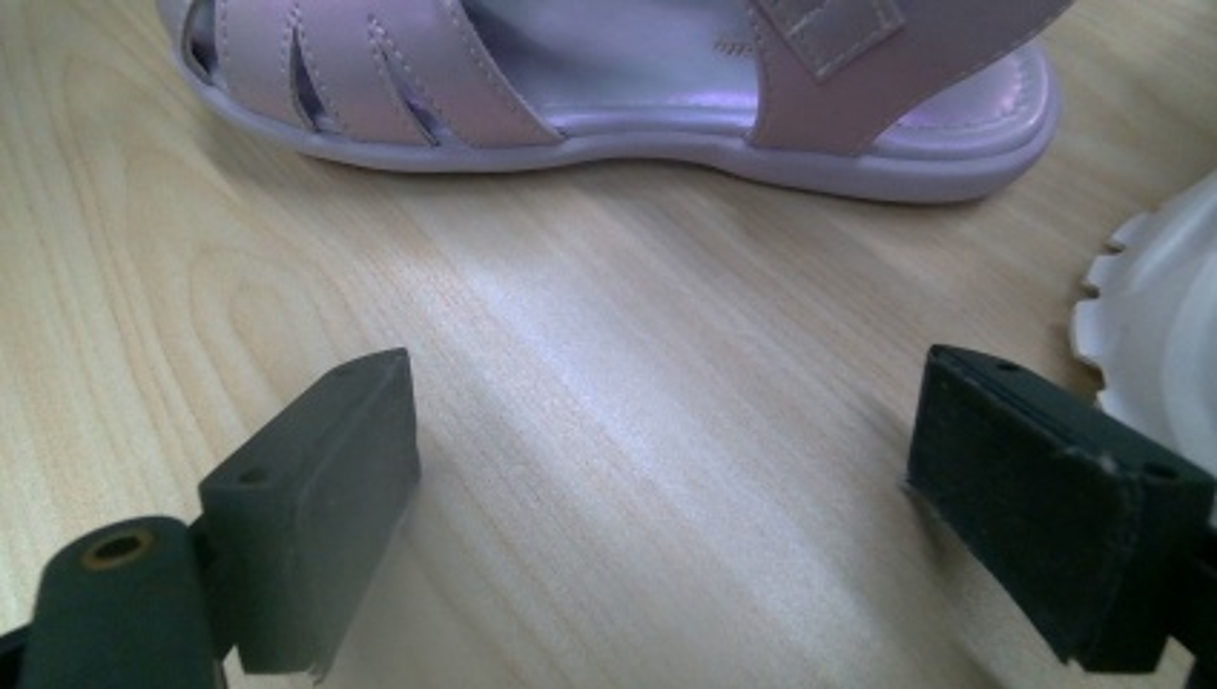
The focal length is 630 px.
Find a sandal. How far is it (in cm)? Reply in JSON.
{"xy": [868, 99], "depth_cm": 10.4}
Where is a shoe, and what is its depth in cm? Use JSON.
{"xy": [1143, 331], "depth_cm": 9.5}
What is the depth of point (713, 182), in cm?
13.1
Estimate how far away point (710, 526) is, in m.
0.10
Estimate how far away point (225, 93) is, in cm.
11.9
